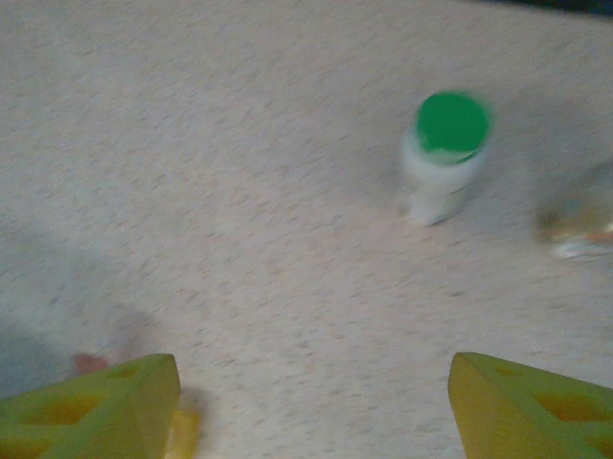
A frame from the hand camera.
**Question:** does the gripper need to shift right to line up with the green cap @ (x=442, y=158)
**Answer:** yes

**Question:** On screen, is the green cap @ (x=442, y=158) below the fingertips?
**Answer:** no

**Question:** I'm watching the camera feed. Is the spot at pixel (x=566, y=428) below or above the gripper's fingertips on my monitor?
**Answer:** below

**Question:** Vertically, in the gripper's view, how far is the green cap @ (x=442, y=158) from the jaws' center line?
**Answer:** 1.7 centimetres up

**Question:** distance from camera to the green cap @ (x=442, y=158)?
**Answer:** 21.0 centimetres

